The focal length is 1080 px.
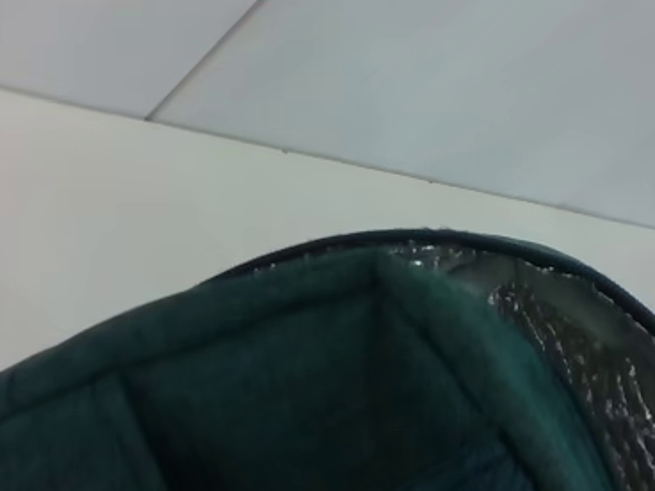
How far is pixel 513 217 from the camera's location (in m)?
0.719

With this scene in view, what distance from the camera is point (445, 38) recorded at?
0.522 m

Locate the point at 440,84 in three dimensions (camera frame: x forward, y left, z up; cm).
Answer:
(55.8, -5.8, 8.2)

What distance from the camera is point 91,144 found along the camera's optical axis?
0.455 m

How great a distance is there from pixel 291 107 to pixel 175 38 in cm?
9.3

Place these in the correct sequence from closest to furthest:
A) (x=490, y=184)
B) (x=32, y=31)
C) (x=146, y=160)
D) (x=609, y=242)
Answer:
1. (x=32, y=31)
2. (x=146, y=160)
3. (x=490, y=184)
4. (x=609, y=242)

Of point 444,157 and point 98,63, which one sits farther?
point 444,157

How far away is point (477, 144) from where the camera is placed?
0.637 meters

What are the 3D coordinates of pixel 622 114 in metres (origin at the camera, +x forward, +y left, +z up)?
(0.672, -0.180, 0.080)

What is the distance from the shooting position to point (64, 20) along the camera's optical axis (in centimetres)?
41.4

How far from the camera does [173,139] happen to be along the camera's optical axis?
49.9 centimetres

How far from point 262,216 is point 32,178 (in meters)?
0.126

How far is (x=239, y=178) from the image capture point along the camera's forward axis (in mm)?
518

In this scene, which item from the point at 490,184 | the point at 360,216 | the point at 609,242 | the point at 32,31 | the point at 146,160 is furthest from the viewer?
the point at 609,242

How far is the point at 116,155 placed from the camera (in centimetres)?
46.2

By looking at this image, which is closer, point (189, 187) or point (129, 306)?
point (129, 306)

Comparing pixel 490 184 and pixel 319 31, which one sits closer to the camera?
pixel 319 31

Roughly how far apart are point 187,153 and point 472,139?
7.72 inches

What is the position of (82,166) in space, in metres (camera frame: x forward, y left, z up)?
(0.444, 0.099, 0.032)

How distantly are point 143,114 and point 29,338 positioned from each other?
0.147m

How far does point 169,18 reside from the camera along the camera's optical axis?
0.437m

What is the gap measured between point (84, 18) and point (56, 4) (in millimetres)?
15

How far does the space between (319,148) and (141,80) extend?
13.2 cm
